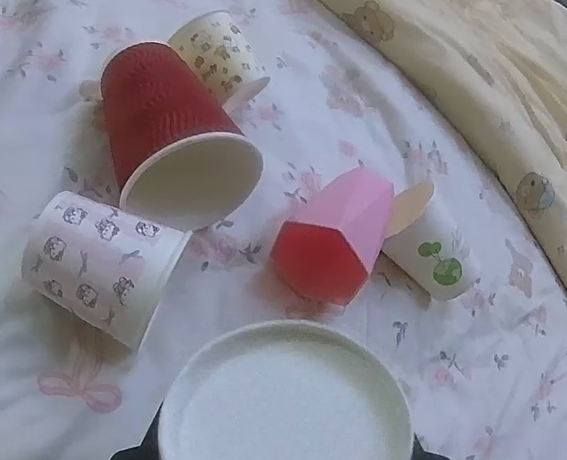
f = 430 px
How much more distant than point (x=554, y=388) is point (x=547, y=155)?
127 mm

How much more distant than point (x=273, y=374) is point (x=53, y=150)?
173 mm

How much more distant than point (x=235, y=456) is point (x=406, y=294)?
266 mm

Let me know the depth of point (x=563, y=367).
379 mm

How far off is point (x=406, y=294) from point (x=547, y=155)?
324 mm

